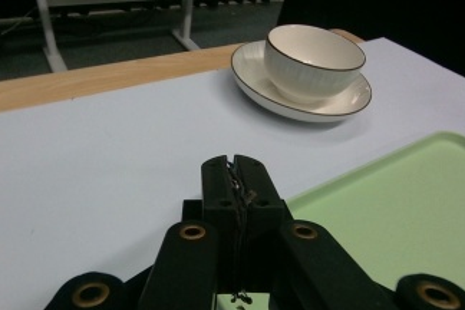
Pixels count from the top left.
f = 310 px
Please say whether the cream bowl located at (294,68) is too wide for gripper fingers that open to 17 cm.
No.

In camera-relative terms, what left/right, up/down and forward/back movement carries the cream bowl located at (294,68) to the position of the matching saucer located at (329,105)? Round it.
Right: 6 cm, then down: 3 cm, then forward: 5 cm.

